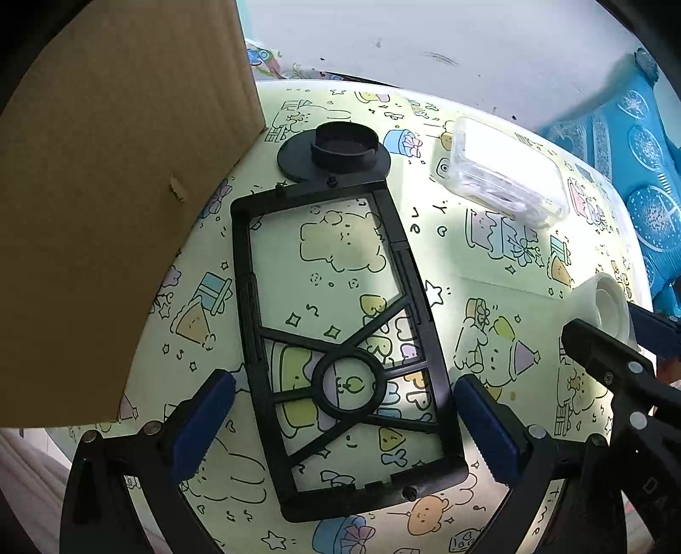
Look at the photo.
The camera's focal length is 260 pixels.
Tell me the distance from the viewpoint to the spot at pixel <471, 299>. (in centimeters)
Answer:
12.8 cm
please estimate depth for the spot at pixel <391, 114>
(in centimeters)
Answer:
18.4 cm
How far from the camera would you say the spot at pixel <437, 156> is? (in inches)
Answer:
6.5 in
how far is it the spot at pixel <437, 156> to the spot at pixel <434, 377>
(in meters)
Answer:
0.152 m
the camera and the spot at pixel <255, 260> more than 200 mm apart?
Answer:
no
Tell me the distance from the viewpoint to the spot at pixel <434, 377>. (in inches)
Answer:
4.3 in
